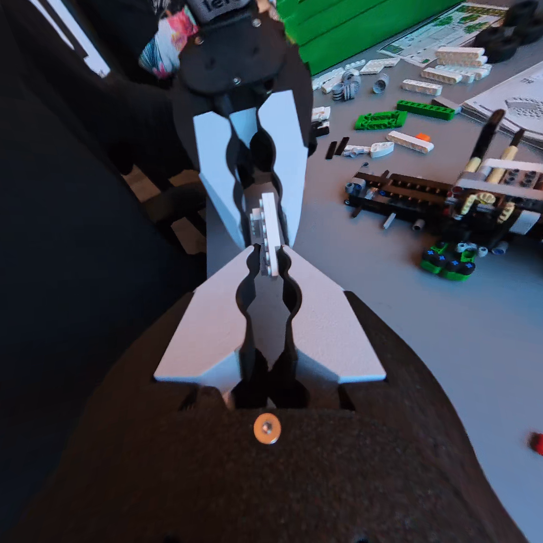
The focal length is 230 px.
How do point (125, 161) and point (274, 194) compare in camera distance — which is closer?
point (274, 194)

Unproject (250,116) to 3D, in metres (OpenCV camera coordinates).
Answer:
(-0.016, -0.117, 0.172)

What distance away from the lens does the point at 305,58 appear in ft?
1.31

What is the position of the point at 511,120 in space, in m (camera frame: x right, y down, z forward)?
(0.235, -0.149, 0.223)

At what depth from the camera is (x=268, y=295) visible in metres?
0.23

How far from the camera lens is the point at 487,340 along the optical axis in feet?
0.50

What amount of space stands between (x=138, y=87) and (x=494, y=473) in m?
0.47

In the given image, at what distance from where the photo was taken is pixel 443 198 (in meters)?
0.19

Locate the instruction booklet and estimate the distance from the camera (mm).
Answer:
[511,114], 226 mm

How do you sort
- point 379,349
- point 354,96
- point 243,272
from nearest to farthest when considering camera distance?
1. point 379,349
2. point 243,272
3. point 354,96

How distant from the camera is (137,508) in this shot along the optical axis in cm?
3.9

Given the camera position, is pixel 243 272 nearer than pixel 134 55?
Yes

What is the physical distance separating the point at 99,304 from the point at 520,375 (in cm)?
31.3

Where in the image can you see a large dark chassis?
(446, 202)

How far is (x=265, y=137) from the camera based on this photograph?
0.15 m

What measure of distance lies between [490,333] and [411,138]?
215mm

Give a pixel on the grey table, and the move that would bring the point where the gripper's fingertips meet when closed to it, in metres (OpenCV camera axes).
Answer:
[418,322], offset (0.111, 0.053, 0.017)

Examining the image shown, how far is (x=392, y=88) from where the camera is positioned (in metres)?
0.32

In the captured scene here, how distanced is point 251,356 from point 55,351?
18.9 cm

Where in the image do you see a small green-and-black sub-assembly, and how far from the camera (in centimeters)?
(446,263), 16.7 centimeters

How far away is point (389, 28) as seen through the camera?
0.39 metres
